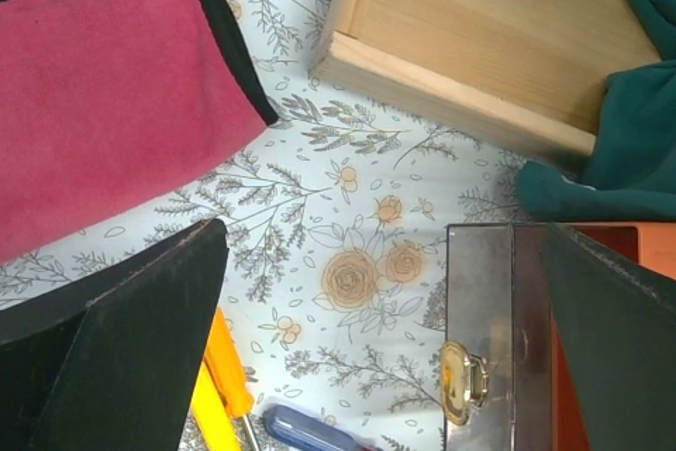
**Which half of the picture would contain the yellow screwdriver seen at (221,357), left or right, after a flip that keeps the left and right edges where they are?**
left

**Relative to the yellow screwdriver seen at (221,357), is a leftward gripper move in the camera view a move toward or away from it?**
toward

